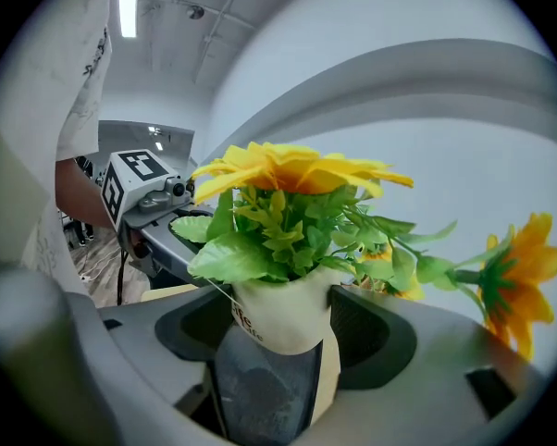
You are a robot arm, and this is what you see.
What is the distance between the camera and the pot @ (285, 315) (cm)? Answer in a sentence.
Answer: The estimated depth of the pot @ (285, 315) from the camera is 7.8cm.
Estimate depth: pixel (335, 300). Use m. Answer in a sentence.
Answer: From the lens, pixel (335, 300) is about 0.080m away.
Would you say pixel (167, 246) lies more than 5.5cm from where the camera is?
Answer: yes
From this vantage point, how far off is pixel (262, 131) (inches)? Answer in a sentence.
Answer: The z-distance from the camera to pixel (262, 131) is 34.7in.
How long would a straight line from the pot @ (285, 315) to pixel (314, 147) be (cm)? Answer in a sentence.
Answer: Going straight from the pot @ (285, 315) to pixel (314, 147) covers 65.0cm.
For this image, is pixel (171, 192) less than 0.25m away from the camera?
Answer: yes
